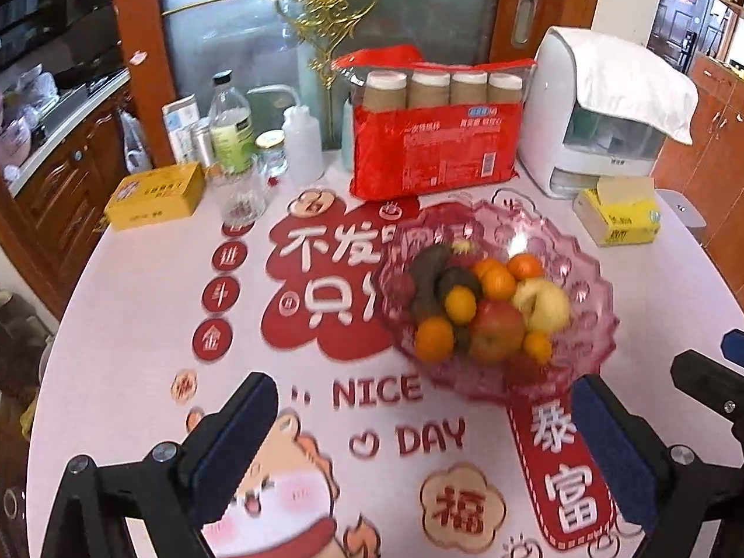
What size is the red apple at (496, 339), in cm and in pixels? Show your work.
Real size: about 6.4 cm
Opposite edges: (496, 363), (498, 300)
Size in the image = sqrt((498 - 496)^2 + (363 - 300)^2) = 63 px
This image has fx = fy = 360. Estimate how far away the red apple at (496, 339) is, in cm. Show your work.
Distance from the camera = focal length * real size / size in the image = 360 * 6.4 / 63 = 36.6 cm
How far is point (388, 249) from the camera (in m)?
0.389
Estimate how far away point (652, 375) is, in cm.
38.1
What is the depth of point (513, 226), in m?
0.456
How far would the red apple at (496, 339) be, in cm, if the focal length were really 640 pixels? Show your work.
Distance from the camera = focal length * real size / size in the image = 640 * 6.4 / 63 = 65.0 cm
